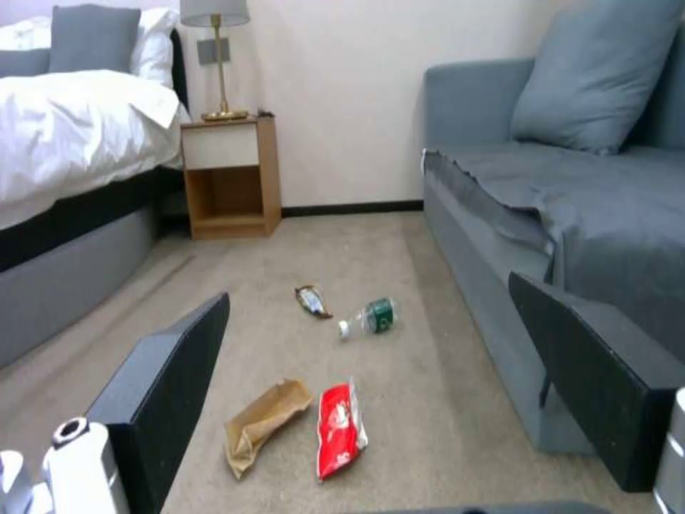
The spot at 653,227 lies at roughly 46.9 centimeters from the camera.
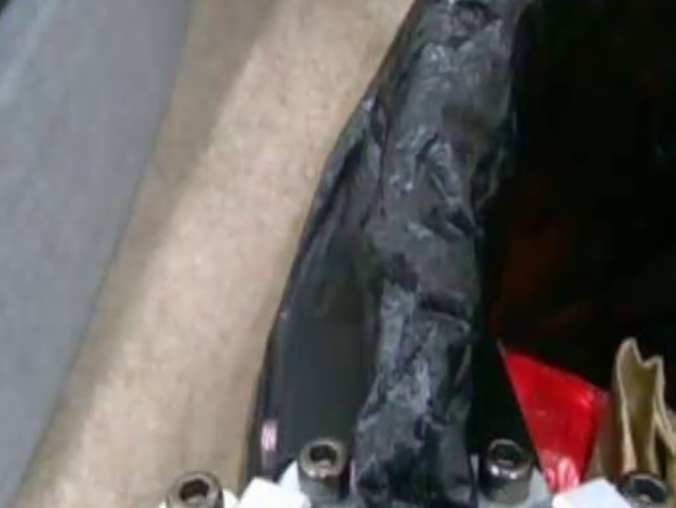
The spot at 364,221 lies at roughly 11.3 centimeters from the camera.
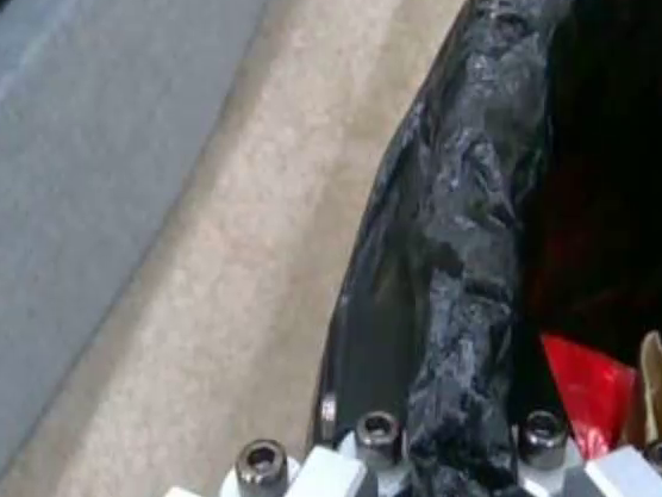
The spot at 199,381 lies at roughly 46.2 centimeters from the camera.
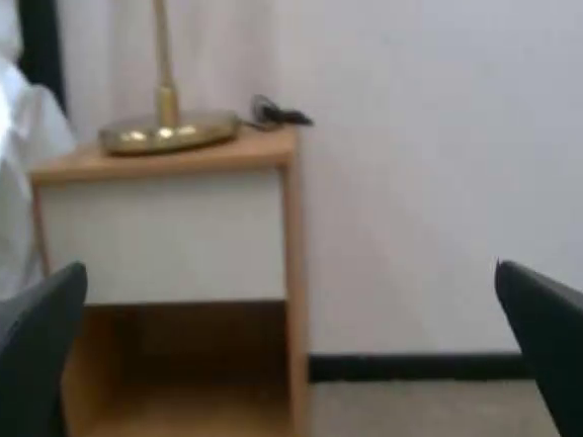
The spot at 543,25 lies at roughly 94.4 centimeters from the camera.
